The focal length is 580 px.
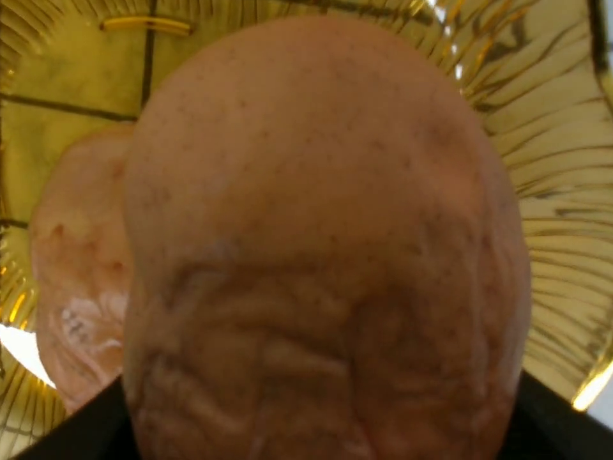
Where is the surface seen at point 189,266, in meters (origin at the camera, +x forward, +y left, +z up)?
(0.077, 0.016, -0.005)

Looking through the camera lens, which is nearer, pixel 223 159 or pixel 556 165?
pixel 223 159

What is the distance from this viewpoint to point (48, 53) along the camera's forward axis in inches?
6.62

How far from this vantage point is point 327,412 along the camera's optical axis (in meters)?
0.075

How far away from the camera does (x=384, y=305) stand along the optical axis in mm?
77

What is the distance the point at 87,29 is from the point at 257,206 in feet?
0.385

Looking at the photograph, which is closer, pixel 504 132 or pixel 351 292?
pixel 351 292

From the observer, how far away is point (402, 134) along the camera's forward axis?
79 millimetres

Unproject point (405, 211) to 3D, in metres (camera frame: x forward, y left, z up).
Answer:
(0.078, -0.013, 0.002)

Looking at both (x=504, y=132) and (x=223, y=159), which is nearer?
(x=223, y=159)

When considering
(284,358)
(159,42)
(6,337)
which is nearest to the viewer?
(284,358)

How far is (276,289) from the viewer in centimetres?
7.5

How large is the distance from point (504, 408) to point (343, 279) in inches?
1.36

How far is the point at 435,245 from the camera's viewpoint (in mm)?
80

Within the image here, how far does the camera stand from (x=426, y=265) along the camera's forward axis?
79 millimetres

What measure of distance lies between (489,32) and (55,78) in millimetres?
121

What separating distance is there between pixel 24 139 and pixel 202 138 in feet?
0.401

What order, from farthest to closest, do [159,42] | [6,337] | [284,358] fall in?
[6,337]
[159,42]
[284,358]

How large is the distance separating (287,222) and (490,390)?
1.58 inches

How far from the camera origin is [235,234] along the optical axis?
75 mm

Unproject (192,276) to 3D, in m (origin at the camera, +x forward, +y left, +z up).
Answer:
(0.077, 0.015, -0.006)

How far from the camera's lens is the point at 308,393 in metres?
0.075

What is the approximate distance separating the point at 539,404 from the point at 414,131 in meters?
0.047
